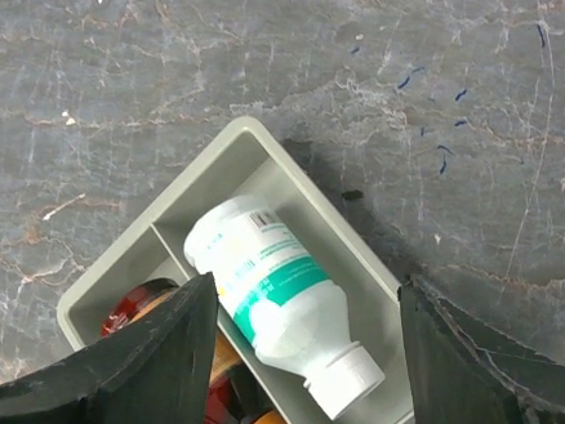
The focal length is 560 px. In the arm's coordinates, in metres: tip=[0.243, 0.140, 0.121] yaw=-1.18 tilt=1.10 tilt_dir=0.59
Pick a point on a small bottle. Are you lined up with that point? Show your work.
Small bottle: pixel (283, 303)
Spot straight below the gripper: (398, 300)
Error right in the picture ~ -0.037 m
Error up in the picture ~ -0.002 m
Picture right, in the arm's axes = (cos(yaw), sin(yaw)) = (cos(-1.18), sin(-1.18)) = (0.381, -0.925)
Picture up, in the arm's axes = (-sin(yaw), cos(yaw)) = (0.925, 0.381)
Move = error right * picture right + error up * picture up = -0.037 * (0.381, -0.925) + (-0.002) * (0.925, 0.381) = (-0.016, 0.033) m
Goal = tip + move = (0.243, 0.140) + (-0.016, 0.033) = (0.227, 0.173) m
Distance to move = sqrt((-0.016)**2 + 0.033**2) = 0.037 m
Lined up (within 0.02 m)? 0.037 >= 0.02, so no
